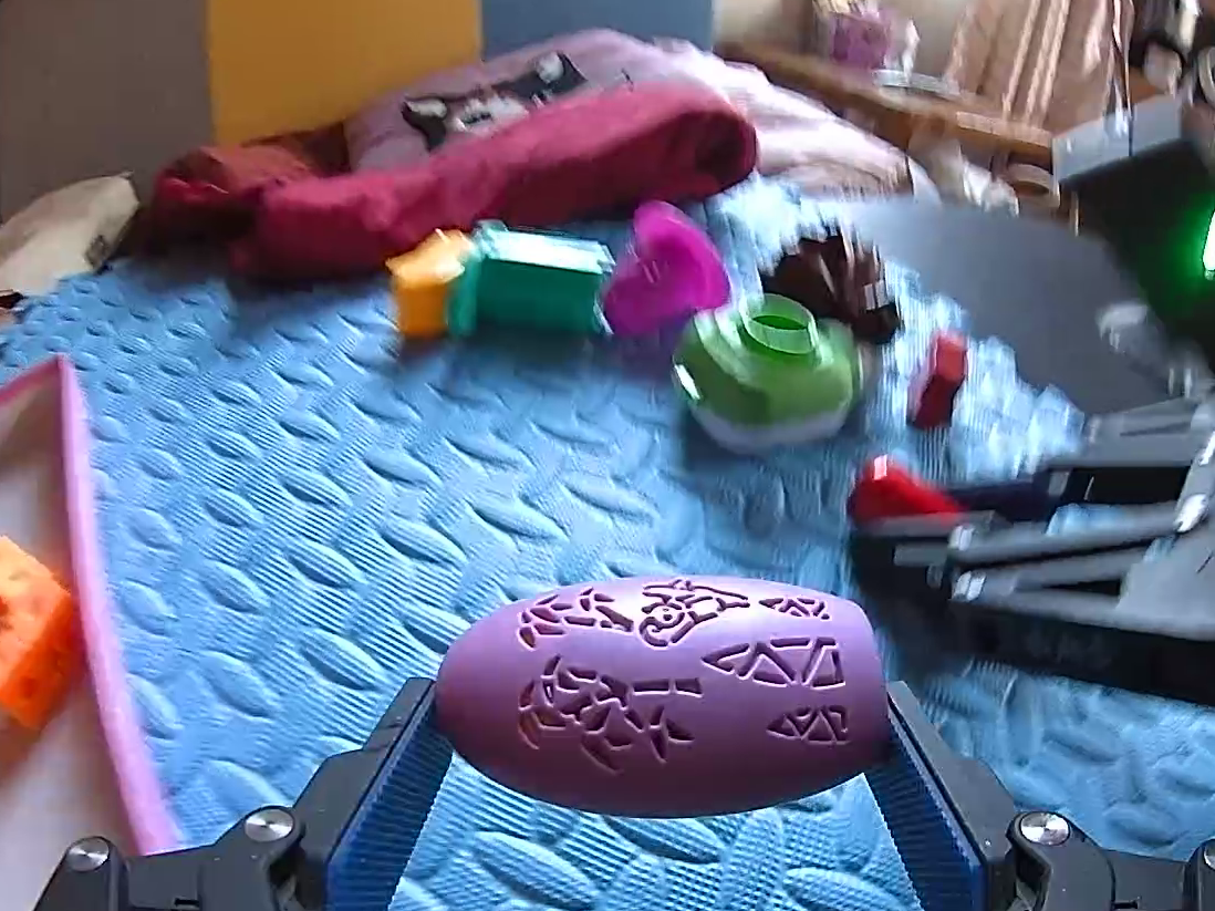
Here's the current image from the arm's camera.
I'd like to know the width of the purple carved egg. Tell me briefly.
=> Around 38 millimetres, I'd say.
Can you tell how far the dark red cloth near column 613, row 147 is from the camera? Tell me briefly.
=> Somewhere near 335 millimetres.
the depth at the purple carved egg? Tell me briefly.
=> It's about 97 millimetres away.
